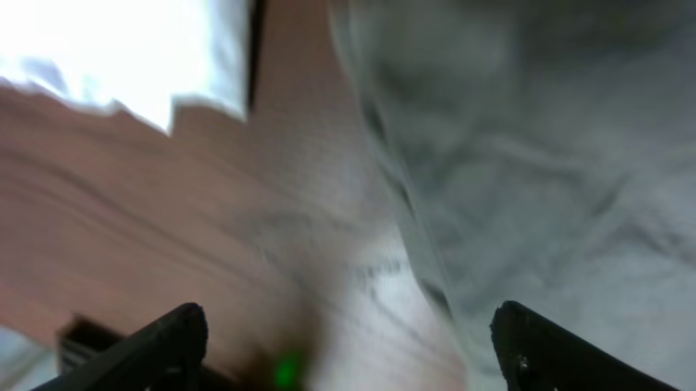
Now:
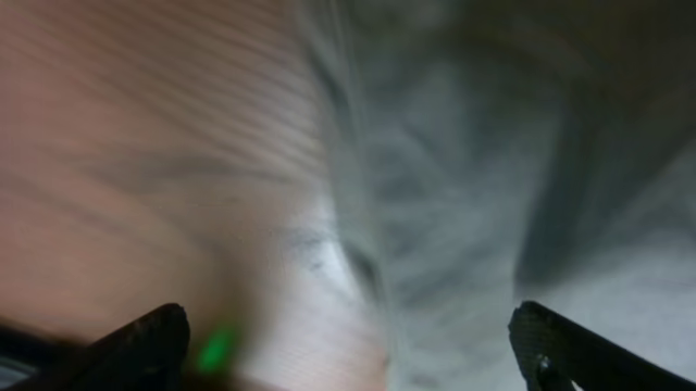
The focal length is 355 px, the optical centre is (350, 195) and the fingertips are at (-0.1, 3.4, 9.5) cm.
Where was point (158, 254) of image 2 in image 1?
[254, 287]
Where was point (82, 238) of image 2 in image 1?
[201, 274]
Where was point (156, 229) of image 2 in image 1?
[256, 267]
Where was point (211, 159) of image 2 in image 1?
[299, 214]
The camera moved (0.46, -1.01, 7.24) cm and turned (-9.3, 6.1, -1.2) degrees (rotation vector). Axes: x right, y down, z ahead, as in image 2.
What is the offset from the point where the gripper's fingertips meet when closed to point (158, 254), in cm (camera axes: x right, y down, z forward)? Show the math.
In image 1: (254, 287)
Lens distortion: small
Without the rotation = (254, 287) rotated by (9.3, -6.1, 1.2) degrees = (214, 227)
Parallax in x = 214 - 158 = 56 px
Pixels from centre = 214 - 350 = -136 px
Depth = (focal length · move right - pixels from centre · move ahead) / parallax = (355 · 0.46 - (-136) · 7.24) / 56 = (163.3 - (-984.64)) / 56 = 1147.94 / 56 = 20.5 cm
Right of the camera = (x - centre x) · depth / focal length = (158 - 350) · 20.5 / 355 = -11.1 cm
Down from the camera = (y - centre y) · depth / focal length = (254 - 195) · 20.5 / 355 = 3.4 cm
Offset = (right, down, depth) - fingertips = (-11.1, 3.4, 20.5) - (-0.1, 3.4, 9.5) = (-11.0, 0.0, 11.0) cm
Between the fingers? no
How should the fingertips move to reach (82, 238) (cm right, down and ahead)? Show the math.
In image 1: (201, 274)
Lens distortion: small
Without the rotation = (201, 274) rotated by (9.3, -6.1, 1.2) degrees = (157, 214)
Parallax in x = 157 - 82 = 75 px
Pixels from centre = 157 - 350 = -193 px
Depth = (focal length · move right - pixels from centre · move ahead) / parallax = (355 · 0.46 - (-193) · 7.24) / 75 = (163.3 - (-1397.32)) / 75 = 1560.62 / 75 = 20.8 cm
Right of the camera ≈ -16.0 cm
Down from the camera ≈ 2.5 cm
Offset = (right, down, depth) - fingertips = (-16.0, 2.5, 20.8) - (-0.1, 3.4, 9.5) = (-15.9, -0.9, 11.3) cm
Between the fingers? no
